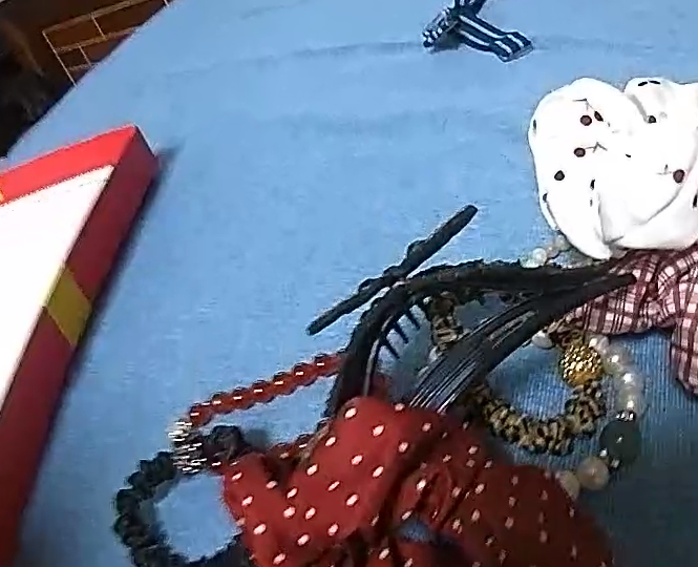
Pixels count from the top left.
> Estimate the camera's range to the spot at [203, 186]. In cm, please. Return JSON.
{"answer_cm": 34}
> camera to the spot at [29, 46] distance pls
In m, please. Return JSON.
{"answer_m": 1.20}
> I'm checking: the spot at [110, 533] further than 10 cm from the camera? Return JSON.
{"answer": true}
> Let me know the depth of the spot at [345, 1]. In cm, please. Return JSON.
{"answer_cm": 49}
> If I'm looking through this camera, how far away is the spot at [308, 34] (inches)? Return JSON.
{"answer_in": 18}
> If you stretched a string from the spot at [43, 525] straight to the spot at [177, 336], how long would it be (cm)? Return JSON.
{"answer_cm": 9}
